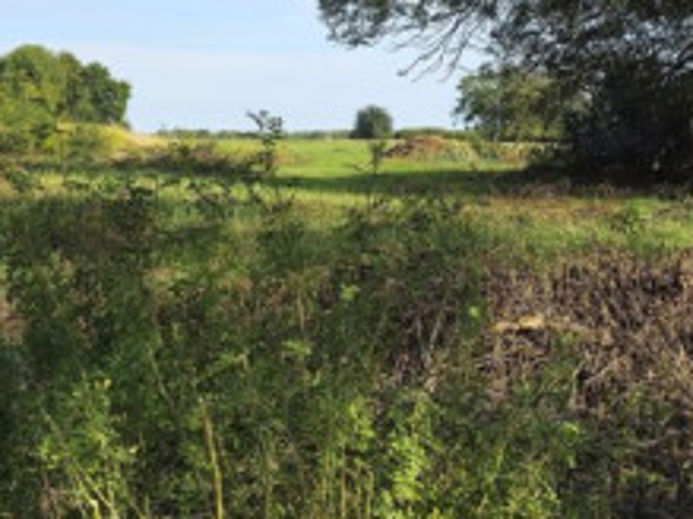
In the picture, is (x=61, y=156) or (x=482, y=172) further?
(x=482, y=172)

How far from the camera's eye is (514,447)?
14.3ft

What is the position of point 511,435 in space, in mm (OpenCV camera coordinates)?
(501, 541, 4211)

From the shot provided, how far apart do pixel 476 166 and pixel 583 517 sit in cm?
2404

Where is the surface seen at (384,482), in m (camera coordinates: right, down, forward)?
(0.10, 0.67, 4.07)

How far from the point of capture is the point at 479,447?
13.7ft

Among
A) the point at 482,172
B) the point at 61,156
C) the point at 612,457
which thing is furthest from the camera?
the point at 482,172

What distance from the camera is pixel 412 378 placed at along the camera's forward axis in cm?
659

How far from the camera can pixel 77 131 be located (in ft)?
22.7

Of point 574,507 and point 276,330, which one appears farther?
point 276,330

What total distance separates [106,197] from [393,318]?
2502 millimetres

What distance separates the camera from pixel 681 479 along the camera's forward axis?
6136 mm

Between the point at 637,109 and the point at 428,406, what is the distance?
1922cm

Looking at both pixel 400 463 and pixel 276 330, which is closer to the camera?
pixel 400 463

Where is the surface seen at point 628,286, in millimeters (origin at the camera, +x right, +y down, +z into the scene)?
(1692, 145, 8221)

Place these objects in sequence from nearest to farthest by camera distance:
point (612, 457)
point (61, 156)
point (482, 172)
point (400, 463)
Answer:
point (400, 463) < point (612, 457) < point (61, 156) < point (482, 172)

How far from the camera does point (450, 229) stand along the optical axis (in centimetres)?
667

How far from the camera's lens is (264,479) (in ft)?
12.5

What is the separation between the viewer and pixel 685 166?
23018mm

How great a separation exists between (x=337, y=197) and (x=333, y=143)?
33065 mm

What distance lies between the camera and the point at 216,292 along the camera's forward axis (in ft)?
16.5

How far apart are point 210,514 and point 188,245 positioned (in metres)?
1.35

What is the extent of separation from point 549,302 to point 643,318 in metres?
0.55
